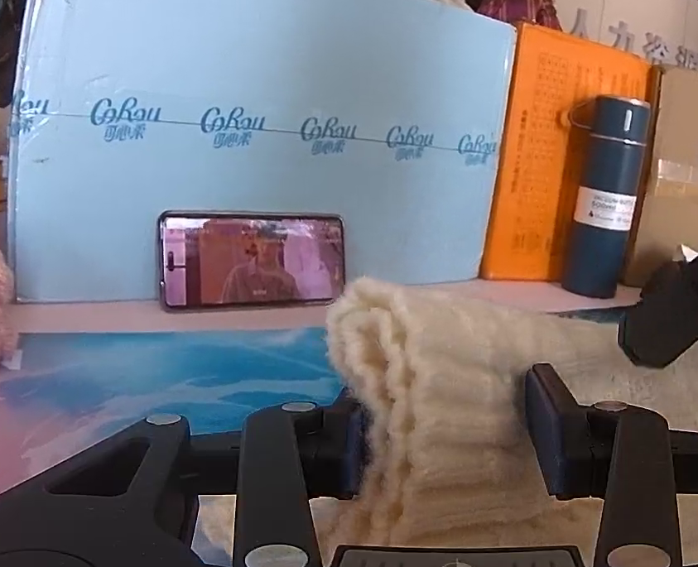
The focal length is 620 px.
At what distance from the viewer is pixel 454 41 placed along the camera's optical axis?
0.555m

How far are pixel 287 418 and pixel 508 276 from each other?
1.974 feet

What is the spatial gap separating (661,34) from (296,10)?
18.412 feet

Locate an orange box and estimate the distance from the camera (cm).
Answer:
[558,165], 65.7 cm

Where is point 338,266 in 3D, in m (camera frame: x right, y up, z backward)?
(-0.009, 0.014, -0.529)

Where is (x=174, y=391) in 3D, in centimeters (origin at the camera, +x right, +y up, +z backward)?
(-9.8, -6.0, -33.2)

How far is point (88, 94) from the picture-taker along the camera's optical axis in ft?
1.323

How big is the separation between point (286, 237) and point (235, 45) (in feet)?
0.525

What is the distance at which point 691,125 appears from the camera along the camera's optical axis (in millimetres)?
648

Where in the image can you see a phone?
[252, 260]

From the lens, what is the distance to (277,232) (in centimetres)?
50.1

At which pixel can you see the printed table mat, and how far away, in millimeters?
(169, 363), 366 millimeters

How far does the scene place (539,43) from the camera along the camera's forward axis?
610 millimetres

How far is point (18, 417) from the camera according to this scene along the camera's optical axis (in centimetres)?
27.5

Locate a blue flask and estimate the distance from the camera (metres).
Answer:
(608, 198), 0.615 metres

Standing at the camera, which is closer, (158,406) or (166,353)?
(158,406)

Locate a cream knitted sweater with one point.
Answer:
[450, 388]

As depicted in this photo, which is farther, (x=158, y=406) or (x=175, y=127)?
(x=175, y=127)

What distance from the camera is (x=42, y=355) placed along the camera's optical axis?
345 mm

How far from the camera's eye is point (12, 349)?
319mm

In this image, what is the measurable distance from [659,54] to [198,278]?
5677 mm
